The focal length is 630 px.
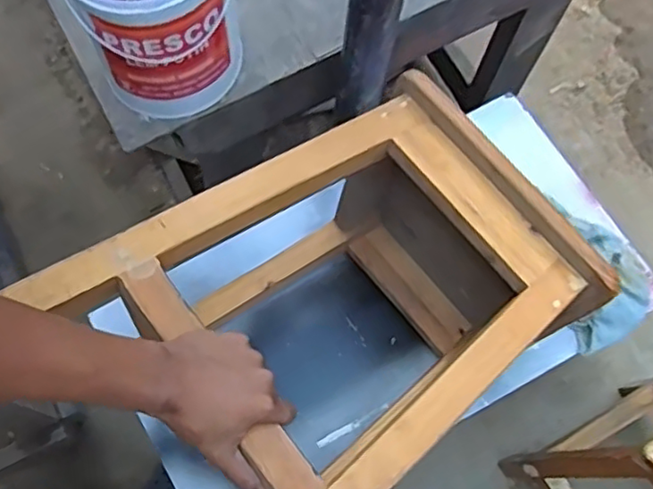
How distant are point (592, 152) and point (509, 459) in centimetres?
80.8

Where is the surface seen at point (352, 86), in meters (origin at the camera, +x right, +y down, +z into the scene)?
(0.023, -0.186, 0.819)

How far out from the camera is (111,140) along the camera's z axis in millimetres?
1581

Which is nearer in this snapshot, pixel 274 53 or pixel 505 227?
pixel 505 227

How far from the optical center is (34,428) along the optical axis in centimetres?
123.3

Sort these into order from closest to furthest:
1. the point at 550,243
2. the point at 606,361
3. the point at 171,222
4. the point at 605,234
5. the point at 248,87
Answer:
the point at 171,222
the point at 550,243
the point at 248,87
the point at 605,234
the point at 606,361

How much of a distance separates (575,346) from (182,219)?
57.1 centimetres

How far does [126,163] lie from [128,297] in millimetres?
1079

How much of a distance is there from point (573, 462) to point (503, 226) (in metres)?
0.67

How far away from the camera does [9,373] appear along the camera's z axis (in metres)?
0.36

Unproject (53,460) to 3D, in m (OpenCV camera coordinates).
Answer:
(-0.561, 0.443, 1.179)

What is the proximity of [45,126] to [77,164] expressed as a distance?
0.16 meters

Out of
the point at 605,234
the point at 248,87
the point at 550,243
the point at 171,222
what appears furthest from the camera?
the point at 605,234

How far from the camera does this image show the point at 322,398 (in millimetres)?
827

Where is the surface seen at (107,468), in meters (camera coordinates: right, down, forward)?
(-0.440, 0.448, 1.167)

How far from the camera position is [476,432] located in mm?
1380

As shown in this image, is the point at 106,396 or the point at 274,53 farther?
the point at 274,53

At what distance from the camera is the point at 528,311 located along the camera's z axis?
593 millimetres

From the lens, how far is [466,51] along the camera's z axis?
5.158 feet

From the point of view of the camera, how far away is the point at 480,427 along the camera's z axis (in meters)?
1.38

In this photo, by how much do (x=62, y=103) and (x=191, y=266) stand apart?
99.0 cm

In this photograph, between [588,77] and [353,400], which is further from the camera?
[588,77]

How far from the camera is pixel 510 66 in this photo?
1.26 meters
